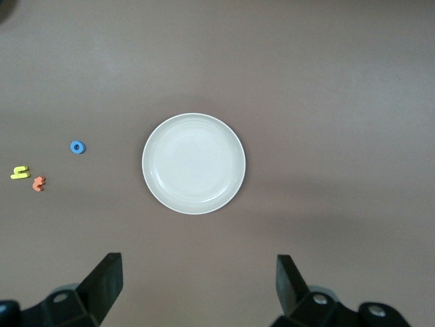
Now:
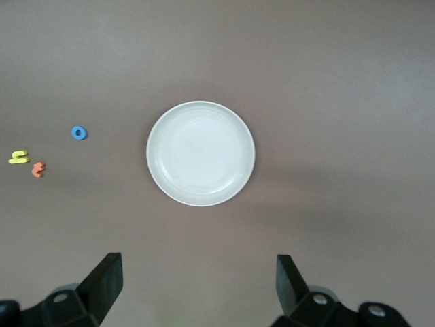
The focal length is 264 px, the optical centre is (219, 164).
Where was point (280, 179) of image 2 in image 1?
[271, 185]
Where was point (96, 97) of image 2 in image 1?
[93, 113]
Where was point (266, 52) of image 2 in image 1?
[253, 65]
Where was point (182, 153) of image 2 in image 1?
[176, 163]
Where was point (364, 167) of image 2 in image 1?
[352, 171]
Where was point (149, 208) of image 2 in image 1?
[146, 218]
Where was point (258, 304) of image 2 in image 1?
[256, 310]
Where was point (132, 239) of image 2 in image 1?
[131, 249]
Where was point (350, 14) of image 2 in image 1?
[330, 28]
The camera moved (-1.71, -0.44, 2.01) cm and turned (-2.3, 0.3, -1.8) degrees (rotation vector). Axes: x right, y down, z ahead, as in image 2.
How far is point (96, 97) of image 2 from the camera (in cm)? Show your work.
Same point in image 1: (93, 113)
Lens distortion: small
Without the rotation = (93, 113) rotated by (2.3, -0.3, 1.8) degrees = (92, 98)
Shift in x = 92 - 96 = -4 px, too small to triangulate
Estimated depth: about 48.5 cm
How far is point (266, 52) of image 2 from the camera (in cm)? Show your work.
Same point in image 1: (253, 65)
Lens distortion: small
Without the rotation = (253, 65) rotated by (2.3, -0.3, 1.8) degrees = (255, 54)
Shift in x = 255 - 266 = -11 px
Pixels from centre = 255 - 219 = 36 px
Depth = (focal length * move right - pixels from centre * move ahead) / shift = (264 * (-1.71) - 36 * 2.01) / (-11) = (-451.44 - 72.36) / (-11) = -523.8 / (-11) = 47.6 cm
